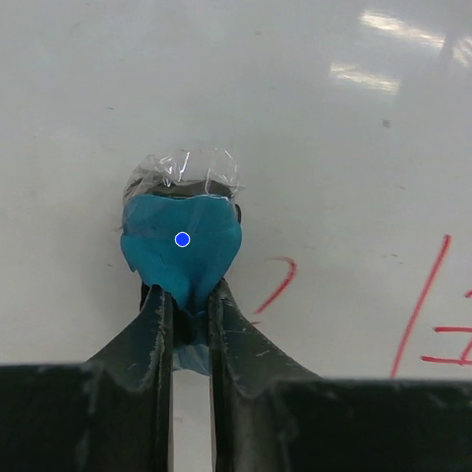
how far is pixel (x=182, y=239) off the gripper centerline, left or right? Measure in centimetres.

0.4 centimetres to the left

